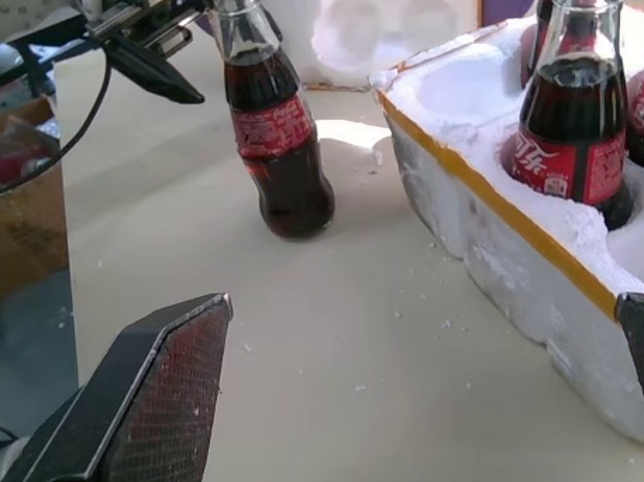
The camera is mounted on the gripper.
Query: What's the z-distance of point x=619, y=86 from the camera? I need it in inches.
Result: 9.4 inches, roughly.
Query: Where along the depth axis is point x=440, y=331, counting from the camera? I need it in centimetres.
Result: Looks like 33.3 centimetres.
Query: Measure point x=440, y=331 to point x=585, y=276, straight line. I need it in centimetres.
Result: They're about 12.6 centimetres apart.
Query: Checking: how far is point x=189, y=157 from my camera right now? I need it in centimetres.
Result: Depth: 54.5 centimetres.
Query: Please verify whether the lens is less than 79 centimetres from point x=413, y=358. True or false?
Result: true
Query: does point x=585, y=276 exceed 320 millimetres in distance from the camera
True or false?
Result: false
